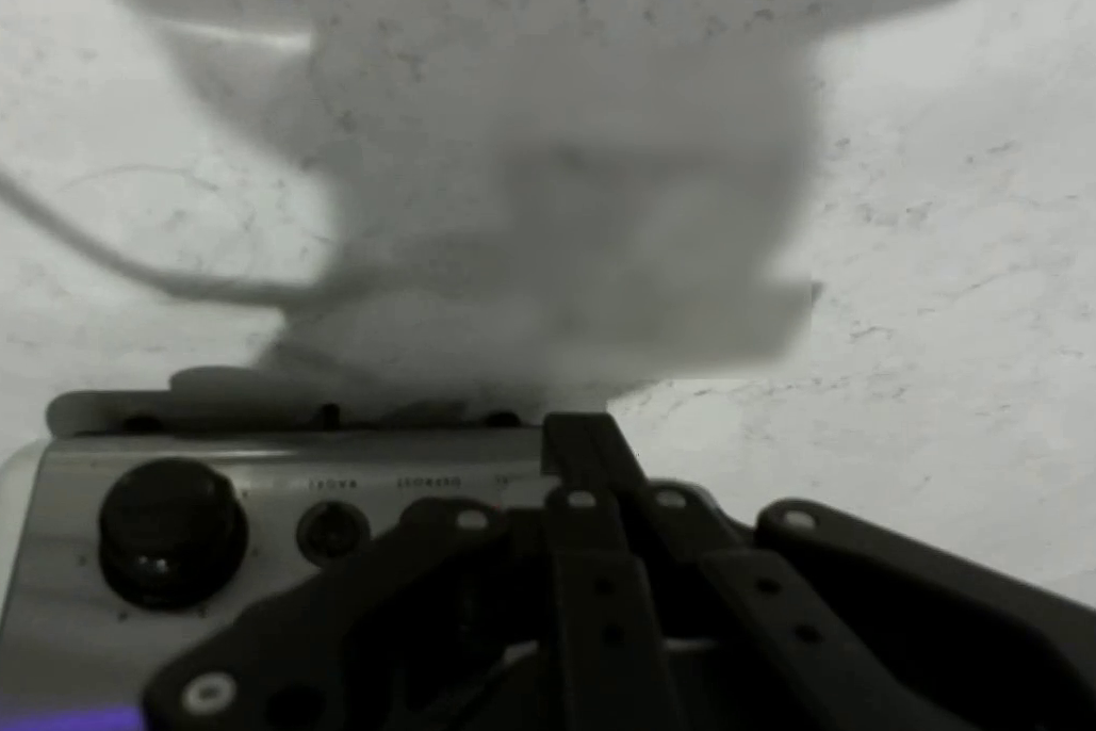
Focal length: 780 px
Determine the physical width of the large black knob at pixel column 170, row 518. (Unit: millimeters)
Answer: About 29 mm.
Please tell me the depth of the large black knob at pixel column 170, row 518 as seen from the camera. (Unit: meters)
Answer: About 0.158 m.
